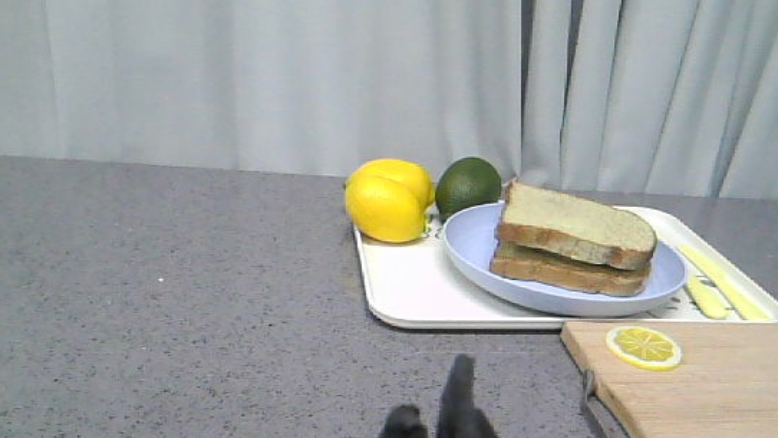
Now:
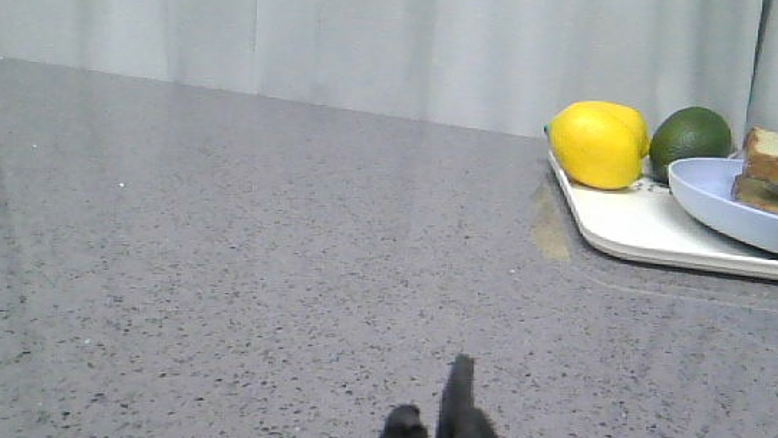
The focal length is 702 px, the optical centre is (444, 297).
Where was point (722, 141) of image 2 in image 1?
[493, 186]
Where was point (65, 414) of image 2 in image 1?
out of view
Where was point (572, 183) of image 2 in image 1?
[368, 242]
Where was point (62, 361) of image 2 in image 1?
out of view
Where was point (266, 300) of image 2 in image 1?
[92, 437]
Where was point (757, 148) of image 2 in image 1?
[505, 217]
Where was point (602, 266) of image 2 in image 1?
[384, 339]
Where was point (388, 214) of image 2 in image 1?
[200, 308]
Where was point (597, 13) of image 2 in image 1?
[383, 66]
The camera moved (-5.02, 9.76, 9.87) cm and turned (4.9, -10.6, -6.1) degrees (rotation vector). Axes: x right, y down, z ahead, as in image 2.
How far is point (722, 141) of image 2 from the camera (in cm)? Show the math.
In image 1: (493, 186)
Lens distortion: small
With the camera's turn undone = (493, 186) rotated by (-4.9, 10.6, 6.1) degrees = (634, 257)
Disparity in y = 257 - 141 = 116 px
Pixels from centre = 257 - 297 = -40 px
Depth = (focal length × move down - pixels from centre × move ahead) / disparity = (702 × 9.76 - (-40) × 9.87) / 116 = (6851.52 - (-394.8)) / 116 = 7246.32 / 116 = 62.5 cm
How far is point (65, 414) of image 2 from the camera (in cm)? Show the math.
In image 1: out of view, so can't triangulate
Depth ≈ 24.1 cm
